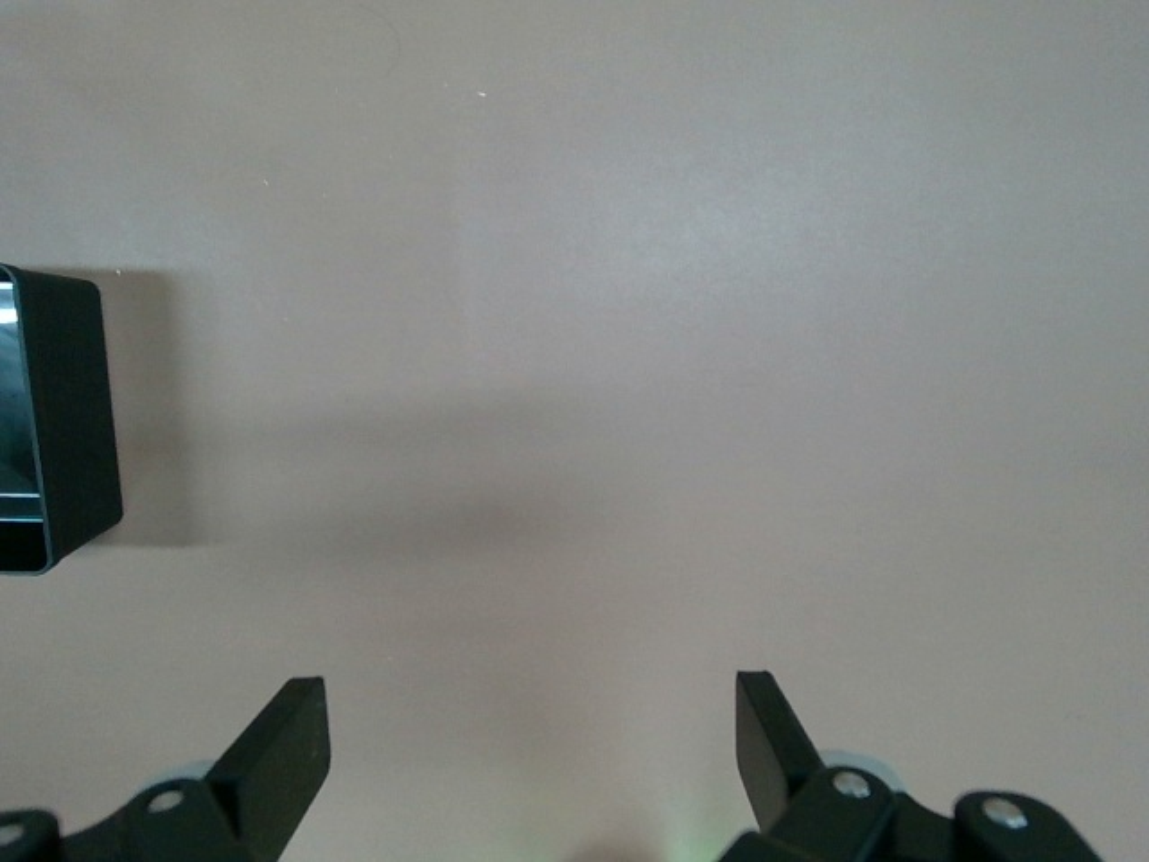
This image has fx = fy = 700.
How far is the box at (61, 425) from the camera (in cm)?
56.4
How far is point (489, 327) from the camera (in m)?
0.607
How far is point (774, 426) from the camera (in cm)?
61.7
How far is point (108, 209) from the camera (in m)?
0.595
